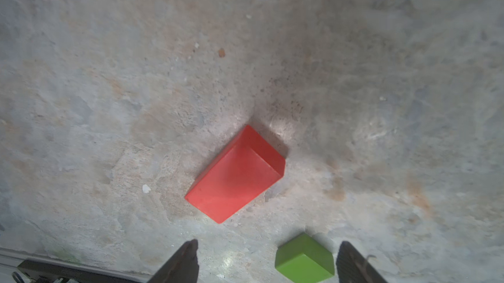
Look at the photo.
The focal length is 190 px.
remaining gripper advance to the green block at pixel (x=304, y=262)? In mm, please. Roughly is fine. 19 millimeters
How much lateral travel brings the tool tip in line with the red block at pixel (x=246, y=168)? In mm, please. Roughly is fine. left by 12 millimeters
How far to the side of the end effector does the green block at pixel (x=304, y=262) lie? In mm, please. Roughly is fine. right by 24 millimeters
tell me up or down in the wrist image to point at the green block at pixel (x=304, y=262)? down
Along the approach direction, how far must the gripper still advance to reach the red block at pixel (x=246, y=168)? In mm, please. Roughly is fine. 22 millimeters
